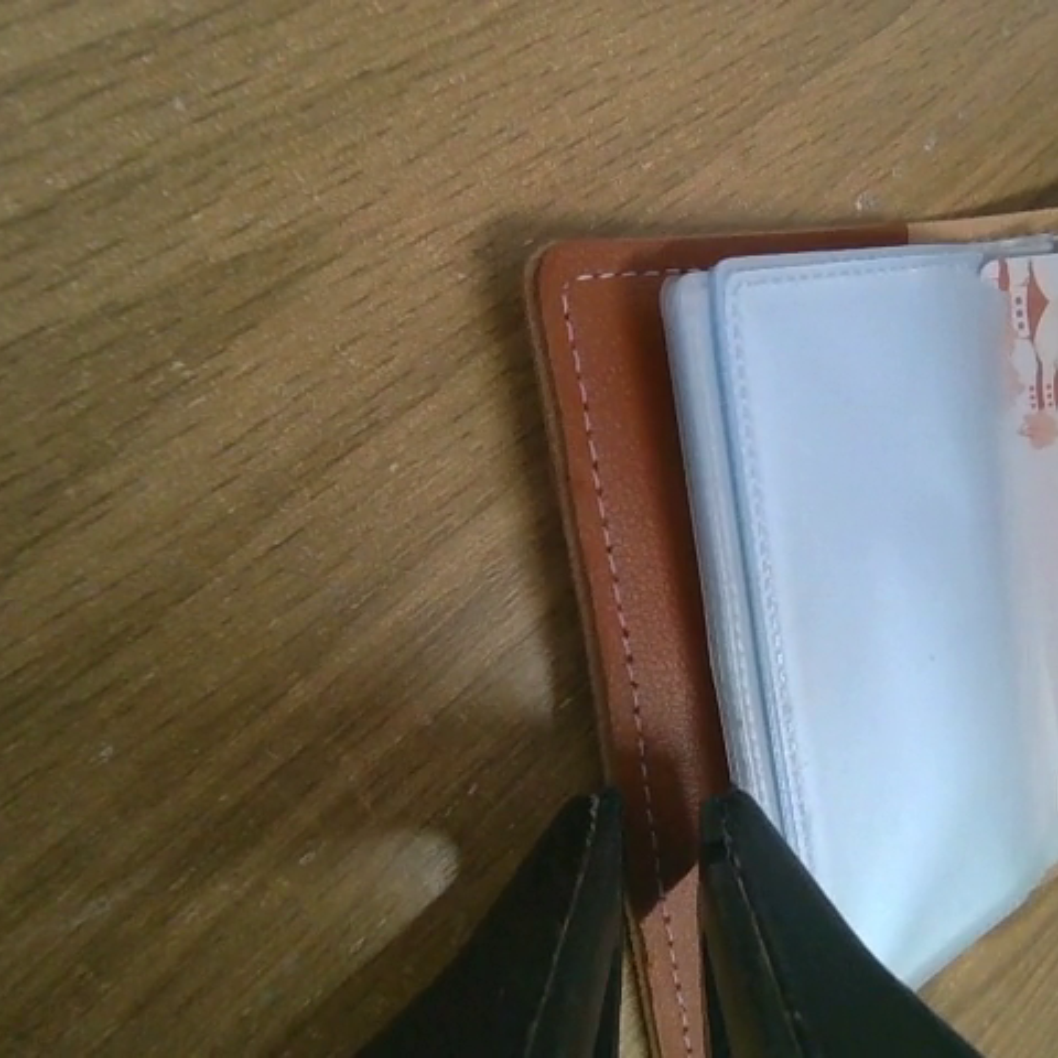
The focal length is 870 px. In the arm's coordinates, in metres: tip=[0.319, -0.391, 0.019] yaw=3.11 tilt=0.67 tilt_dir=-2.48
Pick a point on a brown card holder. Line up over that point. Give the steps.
Brown card holder: pixel (591, 287)
Where the gripper would land: (647, 840)
Error right in the image ≈ -0.008 m
Error up in the image ≈ 0.061 m
Image right, in the arm's axes = (cos(yaw), sin(yaw)) = (cos(3.11), sin(3.11)) = (-1.000, 0.032)
Image up, in the arm's axes = (-sin(yaw), cos(yaw)) = (-0.032, -1.000)
Move = error right × image right + error up × image up = -0.008 × (-1.000, 0.032) + 0.061 × (-0.032, -1.000) = (0.006, -0.061) m
New position = tip + move = (0.319, -0.391) + (0.006, -0.061) = (0.325, -0.452) m
Distance to move = √(0.006² + (-0.061)²) = 0.061 m
Lined up before moving (within 0.02 m)? 0.061 ≥ 0.02, so no
